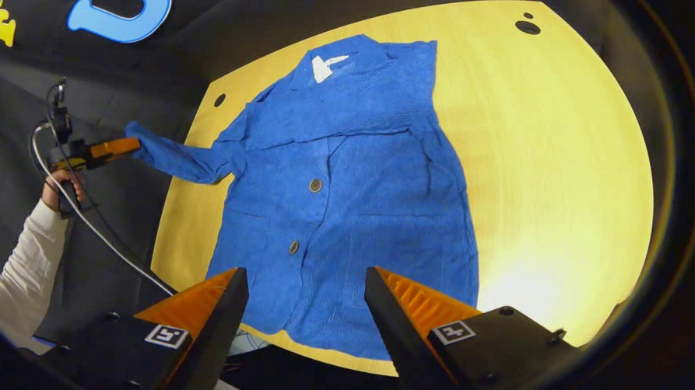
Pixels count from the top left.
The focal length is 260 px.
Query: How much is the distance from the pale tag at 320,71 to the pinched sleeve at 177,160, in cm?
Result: 40.4 centimeters
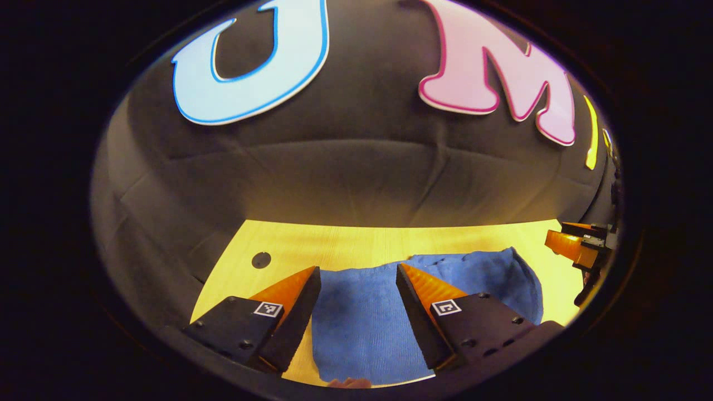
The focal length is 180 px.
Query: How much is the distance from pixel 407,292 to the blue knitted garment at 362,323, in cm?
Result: 14.2 centimeters
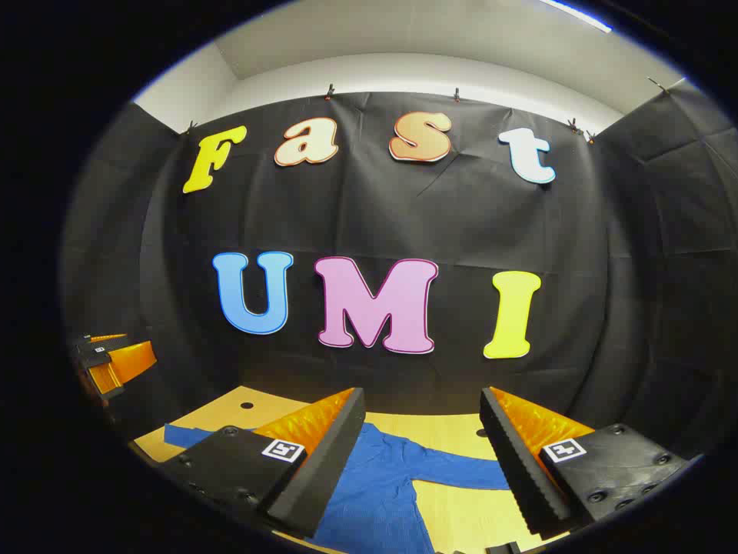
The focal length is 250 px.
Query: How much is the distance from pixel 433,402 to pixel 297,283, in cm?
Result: 62.8 centimeters
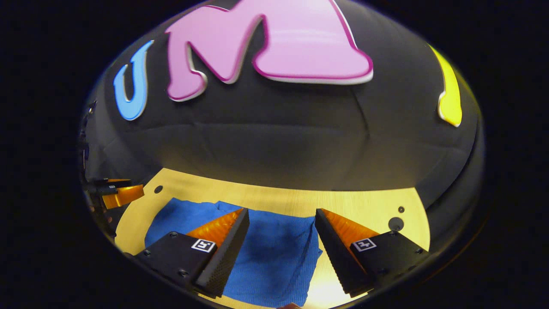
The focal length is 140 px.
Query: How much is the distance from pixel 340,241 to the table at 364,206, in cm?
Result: 29.1 centimeters
